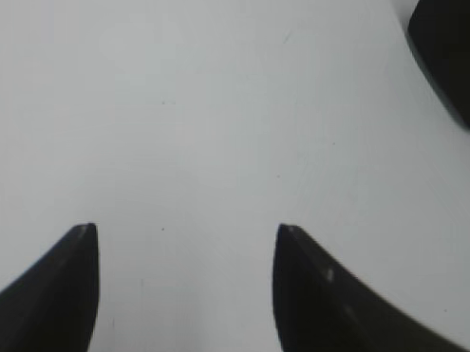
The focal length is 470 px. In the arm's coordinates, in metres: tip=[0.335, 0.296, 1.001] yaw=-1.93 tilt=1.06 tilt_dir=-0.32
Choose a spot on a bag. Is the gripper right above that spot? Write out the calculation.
Bag: pixel (450, 27)
Where the gripper would land: below the image
Error right in the image ≈ 0.236 m
Error up in the image ≈ 0.303 m
Image right, in the arm's axes = (cos(yaw), sin(yaw)) = (cos(-1.93), sin(-1.93)) = (-0.352, -0.936)
Image up, in the arm's axes = (-sin(yaw), cos(yaw)) = (0.936, -0.352)
Move = error right × image right + error up × image up = 0.236 × (-0.352, -0.936) + 0.303 × (0.936, -0.352) = (0.201, -0.328) m
New position = tip + move = (0.335, 0.296) + (0.201, -0.328) = (0.536, -0.032) m
Distance to move = √(0.201² + (-0.328)²) = 0.385 m
Lined up (within 0.02 m)? 0.385 ≥ 0.02, so no
